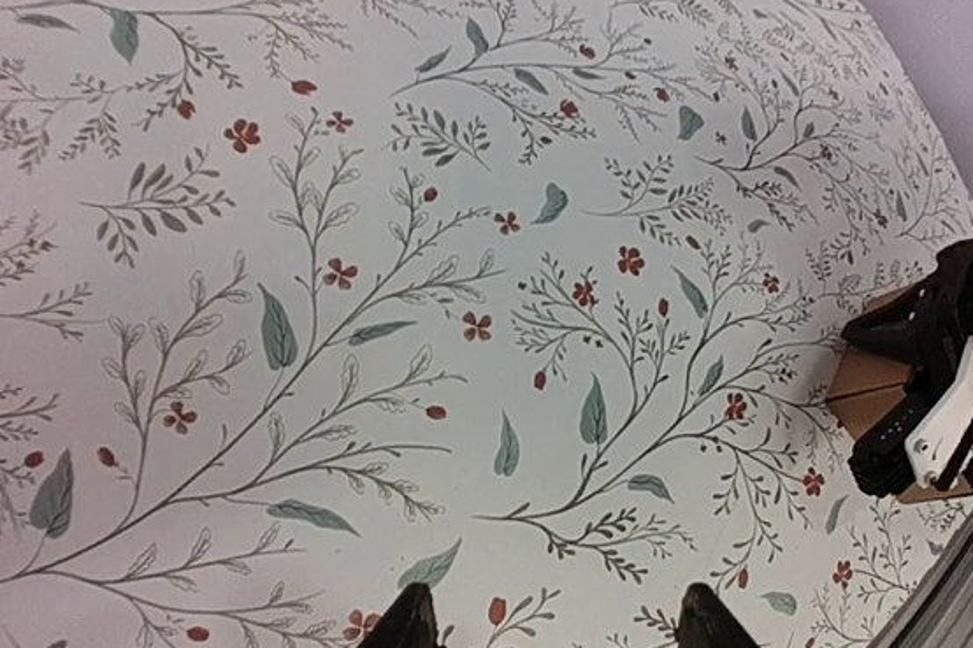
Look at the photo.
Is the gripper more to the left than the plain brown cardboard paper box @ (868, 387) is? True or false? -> true
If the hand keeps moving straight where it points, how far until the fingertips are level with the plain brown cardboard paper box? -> approx. 21.3 cm
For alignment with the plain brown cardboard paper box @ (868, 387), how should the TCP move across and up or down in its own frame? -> right by 18.6 cm, then down by 9.3 cm
